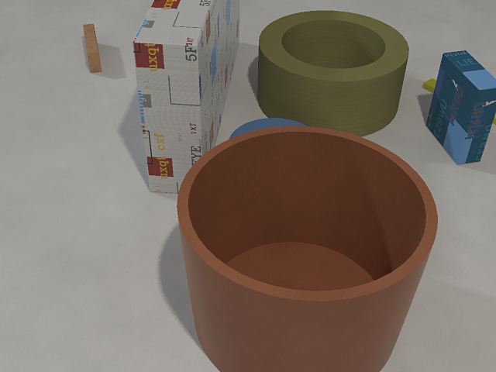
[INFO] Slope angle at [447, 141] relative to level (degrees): 90°
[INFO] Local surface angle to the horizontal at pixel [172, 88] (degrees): 90°
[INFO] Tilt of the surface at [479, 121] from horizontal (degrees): 90°
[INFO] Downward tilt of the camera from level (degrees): 40°
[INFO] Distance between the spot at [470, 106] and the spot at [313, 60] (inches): 5.9 in
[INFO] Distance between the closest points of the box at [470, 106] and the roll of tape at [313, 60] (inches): 0.9 in
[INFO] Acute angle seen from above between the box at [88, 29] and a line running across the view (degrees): 75°
